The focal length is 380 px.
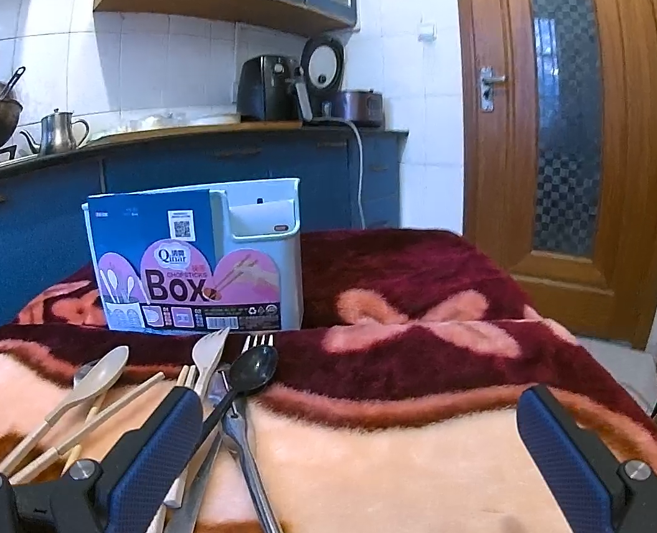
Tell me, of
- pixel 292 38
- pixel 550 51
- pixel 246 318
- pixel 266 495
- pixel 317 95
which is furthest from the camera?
pixel 292 38

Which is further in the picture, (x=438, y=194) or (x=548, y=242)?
(x=438, y=194)

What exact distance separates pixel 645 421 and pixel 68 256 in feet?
2.76

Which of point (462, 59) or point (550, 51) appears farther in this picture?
point (462, 59)

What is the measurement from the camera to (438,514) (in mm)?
124

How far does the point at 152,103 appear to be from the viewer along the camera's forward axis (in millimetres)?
1175

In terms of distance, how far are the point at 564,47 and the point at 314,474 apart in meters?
1.53

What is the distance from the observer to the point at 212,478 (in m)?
0.15

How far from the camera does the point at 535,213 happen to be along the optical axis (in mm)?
1300

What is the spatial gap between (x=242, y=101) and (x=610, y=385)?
138.2 centimetres

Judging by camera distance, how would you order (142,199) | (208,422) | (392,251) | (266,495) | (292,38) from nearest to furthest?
(266,495) < (208,422) < (142,199) < (392,251) < (292,38)

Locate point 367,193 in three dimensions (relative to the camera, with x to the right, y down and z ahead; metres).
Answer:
(0.144, -0.276, 1.426)

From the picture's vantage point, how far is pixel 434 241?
19.97 inches

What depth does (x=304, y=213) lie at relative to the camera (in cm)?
116.7

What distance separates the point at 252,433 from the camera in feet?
0.60

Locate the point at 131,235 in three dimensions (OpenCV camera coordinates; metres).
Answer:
(-0.156, -0.025, 0.273)

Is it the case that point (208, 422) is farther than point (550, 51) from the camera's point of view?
No

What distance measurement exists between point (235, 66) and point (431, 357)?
154.3cm

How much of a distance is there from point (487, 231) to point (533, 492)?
56.53 inches

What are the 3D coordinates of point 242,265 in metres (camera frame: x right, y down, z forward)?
(-0.064, -0.001, 0.282)

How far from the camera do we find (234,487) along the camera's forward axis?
146 millimetres

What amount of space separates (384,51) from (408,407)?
166.9 centimetres

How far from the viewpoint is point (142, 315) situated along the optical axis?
29.7cm
